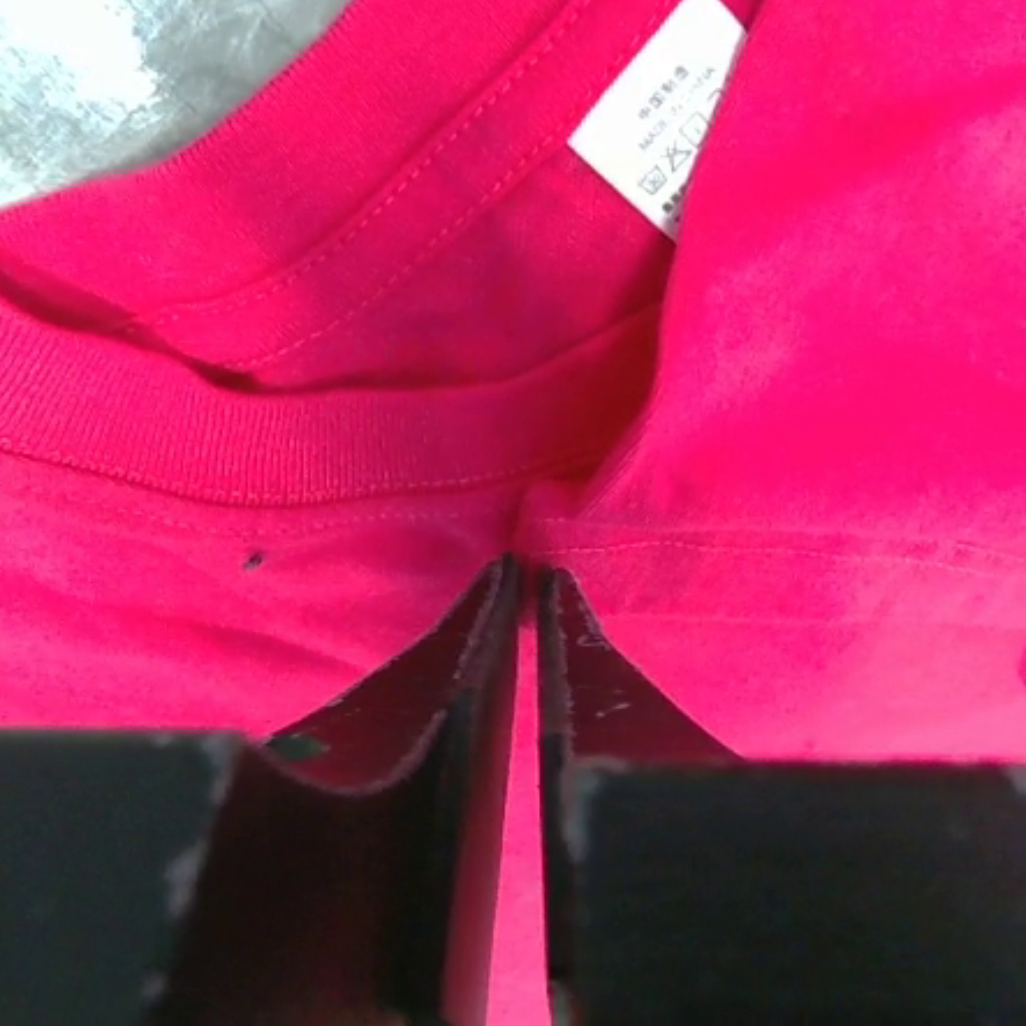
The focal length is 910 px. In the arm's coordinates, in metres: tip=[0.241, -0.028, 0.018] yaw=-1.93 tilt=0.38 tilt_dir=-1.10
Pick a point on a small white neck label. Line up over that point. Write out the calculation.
Small white neck label: pixel (642, 135)
Going straight down, the gripper lands at: (521, 562)
Error right in the picture ≈ 0.018 m
Error up in the picture ≈ 0.069 m
Picture right, in the arm's axes = (cos(yaw), sin(yaw)) = (cos(-1.93), sin(-1.93)) = (-0.352, -0.936)
Picture up, in the arm's axes = (-sin(yaw), cos(yaw)) = (0.936, -0.352)
Move = error right * picture right + error up * picture up = 0.018 * (-0.352, -0.936) + 0.069 * (0.936, -0.352) = (0.058, -0.041) m
New position = tip + move = (0.241, -0.028) + (0.058, -0.041) = (0.299, -0.069) m
Distance to move = sqrt(0.058^2 + (-0.041)^2) = 0.071 m
Lined up to begin with (within 0.02 m)? 0.071 >= 0.02, so no
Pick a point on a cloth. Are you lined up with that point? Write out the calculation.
Cloth: pixel (915, 459)
Going straight down, the gripper lands at: (521, 562)
Error right in the picture ≈ 0.067 m
Error up in the picture ≈ 0.015 m
Picture right, in the arm's axes = (cos(yaw), sin(yaw)) = (cos(-1.93), sin(-1.93)) = (-0.352, -0.936)
Picture up, in the arm's axes = (-sin(yaw), cos(yaw)) = (0.936, -0.352)
Move = error right * picture right + error up * picture up = 0.067 * (-0.352, -0.936) + 0.015 * (0.936, -0.352) = (-0.010, -0.068) m
New position = tip + move = (0.241, -0.028) + (-0.010, -0.068) = (0.231, -0.096) m
Distance to move = sqrt((-0.010)^2 + (-0.068)^2) = 0.069 m
Lined up (within 0.02 m)? 0.069 >= 0.02, so no
